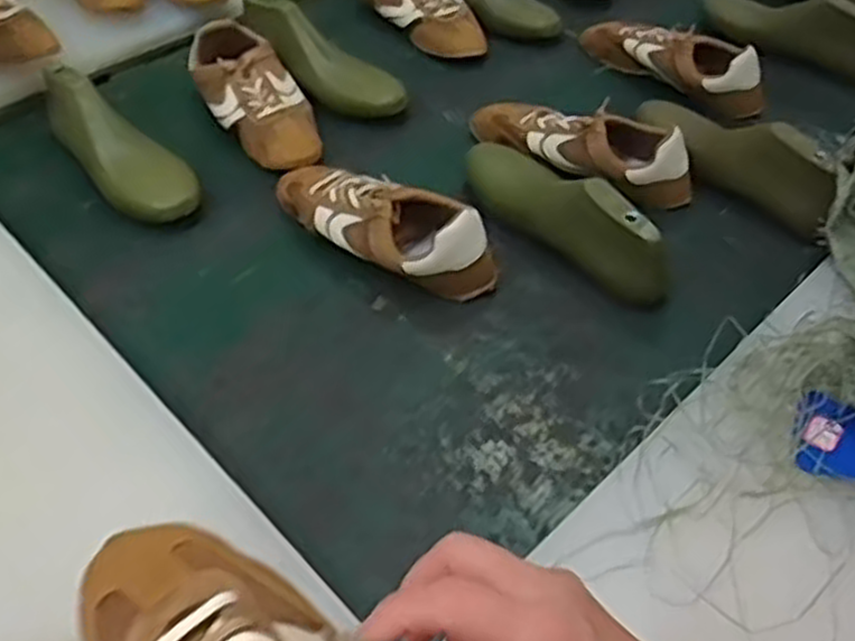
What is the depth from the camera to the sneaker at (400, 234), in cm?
86.5
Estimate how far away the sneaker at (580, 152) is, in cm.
97.1
